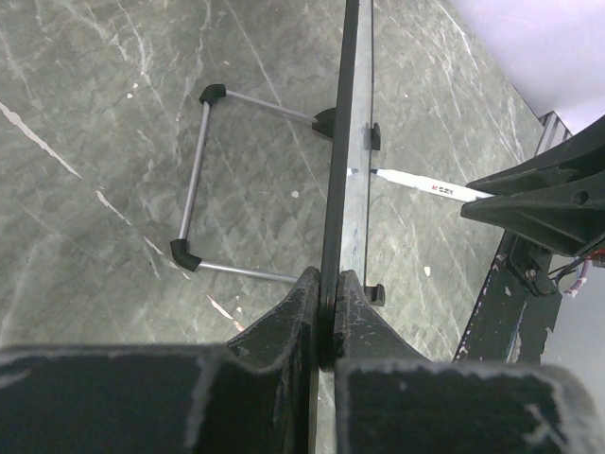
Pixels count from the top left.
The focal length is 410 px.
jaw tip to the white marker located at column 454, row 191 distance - 0.160 m
